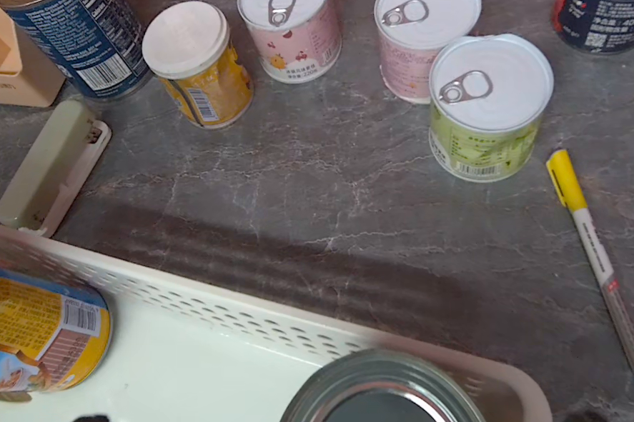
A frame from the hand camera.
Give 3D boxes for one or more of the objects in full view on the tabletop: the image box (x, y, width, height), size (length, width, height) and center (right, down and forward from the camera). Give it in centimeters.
green can: [429, 34, 125, 149], [7.6, 7.2, 6.1], [11.4, -6.0, 32.3] cm

